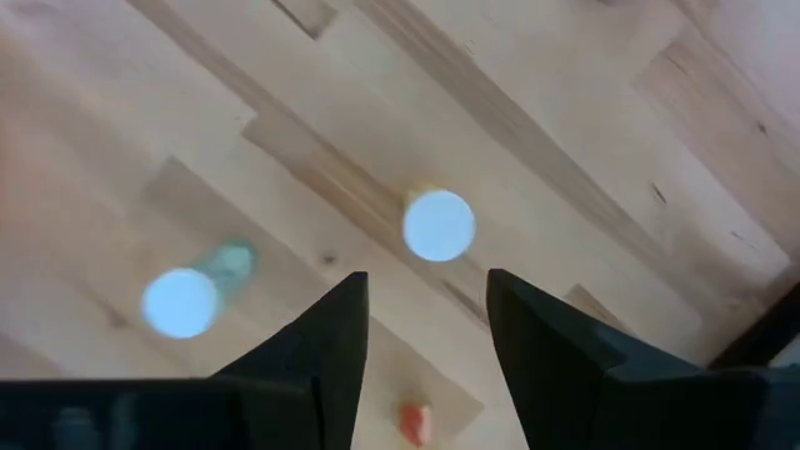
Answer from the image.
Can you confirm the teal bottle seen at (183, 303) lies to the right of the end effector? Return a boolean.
false
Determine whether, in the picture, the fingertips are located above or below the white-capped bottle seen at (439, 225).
below
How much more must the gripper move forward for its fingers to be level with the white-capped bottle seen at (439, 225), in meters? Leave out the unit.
0.04
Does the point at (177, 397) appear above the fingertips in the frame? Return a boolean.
false
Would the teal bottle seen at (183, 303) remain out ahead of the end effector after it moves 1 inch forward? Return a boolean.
true
